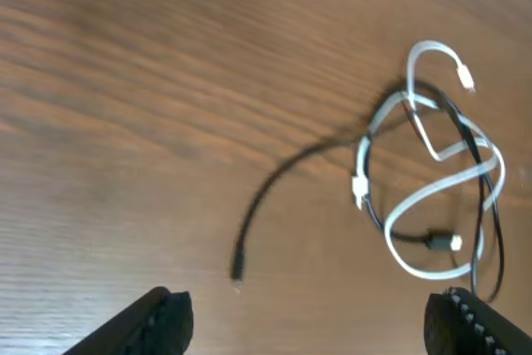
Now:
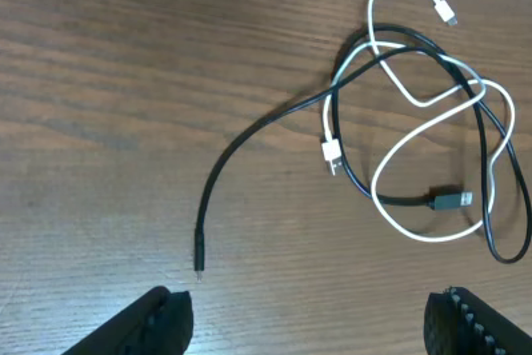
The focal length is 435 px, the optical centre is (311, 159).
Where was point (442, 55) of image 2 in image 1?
[459, 117]
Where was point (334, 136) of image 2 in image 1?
[364, 174]
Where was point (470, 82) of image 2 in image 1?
[477, 144]
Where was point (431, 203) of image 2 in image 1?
[428, 243]
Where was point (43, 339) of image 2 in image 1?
[88, 328]
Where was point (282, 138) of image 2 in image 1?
[321, 168]
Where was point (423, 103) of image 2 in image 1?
[439, 157]
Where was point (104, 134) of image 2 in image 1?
[174, 142]
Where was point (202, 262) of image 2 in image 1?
[239, 272]
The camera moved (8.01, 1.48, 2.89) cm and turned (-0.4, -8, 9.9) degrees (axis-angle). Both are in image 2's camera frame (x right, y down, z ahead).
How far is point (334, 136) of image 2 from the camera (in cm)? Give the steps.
Match in image 1: (364, 174)
Lens distortion: small
Without the rotation = (364, 174) rotated by (0.4, 8, -9.9) degrees = (428, 156)
Parallax in x = 428 - 334 = 94 px
Pixels from centre = 428 - 311 = 117 px
Depth = (focal length · move right - pixels from centre · move ahead) / parallax = (435 · 8.01 - 117 · 2.89) / 94 = (3484.35 - 338.13) / 94 = 3146.22 / 94 = 33.5 cm
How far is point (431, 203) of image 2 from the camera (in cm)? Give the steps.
Match in image 1: (428, 243)
Lens distortion: small
Without the rotation = (428, 243) rotated by (0.4, 8, -9.9) degrees = (509, 216)
Parallax in x = 509 - 431 = 78 px
Pixels from centre = 509 - 311 = 198 px
Depth = (focal length · move right - pixels from centre · move ahead) / parallax = (435 · 8.01 - 198 · 2.89) / 78 = (3484.35 - 572.22) / 78 = 2912.13 / 78 = 37.3 cm
